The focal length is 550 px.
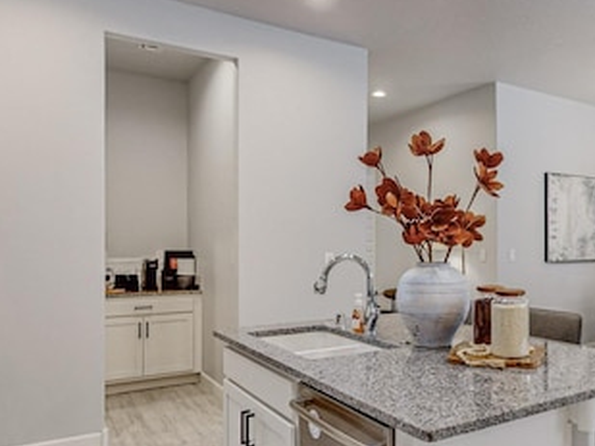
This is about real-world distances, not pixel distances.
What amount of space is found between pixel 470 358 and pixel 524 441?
33 centimetres

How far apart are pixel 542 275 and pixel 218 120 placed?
12.0 feet

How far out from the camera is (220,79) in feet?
14.9

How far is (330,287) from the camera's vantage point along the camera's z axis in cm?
425

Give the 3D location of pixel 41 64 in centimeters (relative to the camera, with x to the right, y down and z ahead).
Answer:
(-147, -92, 344)

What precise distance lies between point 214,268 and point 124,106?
1944 millimetres

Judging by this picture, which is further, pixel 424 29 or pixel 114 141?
pixel 114 141

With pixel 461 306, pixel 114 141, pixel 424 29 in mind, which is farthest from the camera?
pixel 114 141

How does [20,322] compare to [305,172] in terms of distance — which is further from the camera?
[305,172]

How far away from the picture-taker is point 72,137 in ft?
11.5

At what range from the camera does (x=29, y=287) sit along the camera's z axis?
3363 millimetres

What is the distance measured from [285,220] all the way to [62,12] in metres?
1.91

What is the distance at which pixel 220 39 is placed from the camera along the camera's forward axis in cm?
396

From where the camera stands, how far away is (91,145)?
355 centimetres

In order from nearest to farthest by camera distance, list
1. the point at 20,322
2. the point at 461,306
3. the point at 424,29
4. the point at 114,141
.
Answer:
the point at 461,306 → the point at 20,322 → the point at 424,29 → the point at 114,141

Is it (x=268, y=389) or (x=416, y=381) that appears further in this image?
(x=268, y=389)

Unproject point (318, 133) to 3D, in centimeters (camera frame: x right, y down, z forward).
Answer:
(18, -69, 427)

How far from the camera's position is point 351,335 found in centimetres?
234

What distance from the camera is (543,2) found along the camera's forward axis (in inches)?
141

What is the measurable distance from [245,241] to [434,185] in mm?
2985

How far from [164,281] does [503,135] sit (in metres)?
3.61

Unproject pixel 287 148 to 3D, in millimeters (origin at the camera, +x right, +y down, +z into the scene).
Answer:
(-51, -548, 4151)

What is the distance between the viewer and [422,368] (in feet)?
5.63
